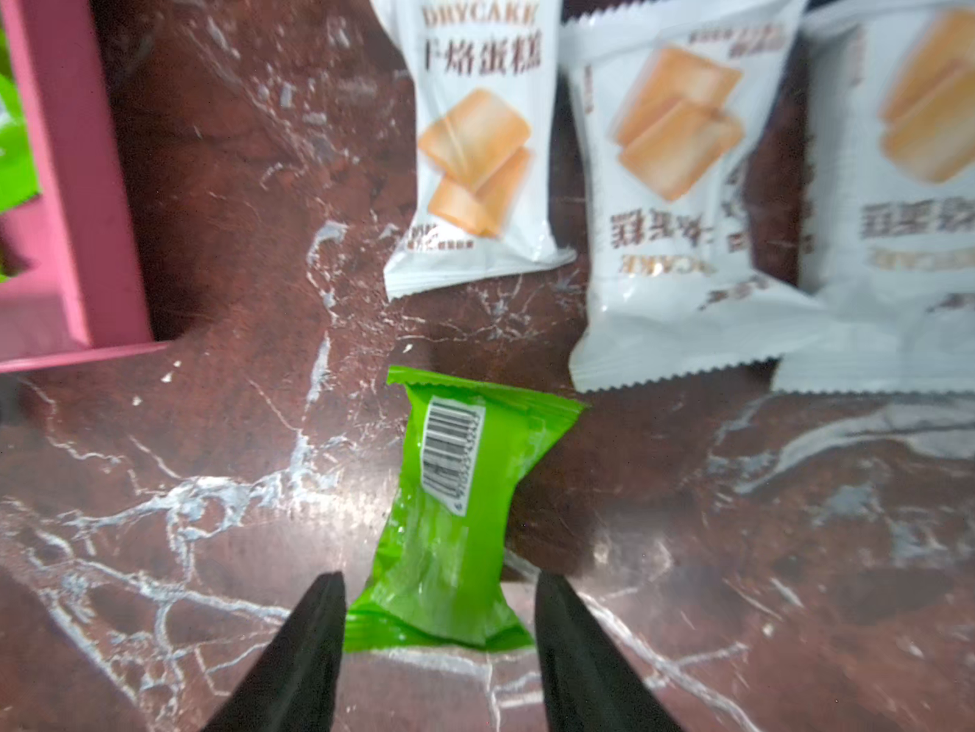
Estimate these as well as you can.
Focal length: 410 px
Relative to my fingers, the green packet at [481, 430] is on my right.
The end effector points straight at the pink plastic drawer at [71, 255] after shifting 9.5 centimeters left and 6.3 centimeters up.
The forward offset of the green packet at [481, 430] from the gripper's fingertips along the tool axis is 2.2 centimeters.
The camera sees the pink plastic drawer at a depth of 10.5 centimeters.
To line the gripper up with the green packet at [481, 430] in its own frame, it must move 2.7 centimeters up.
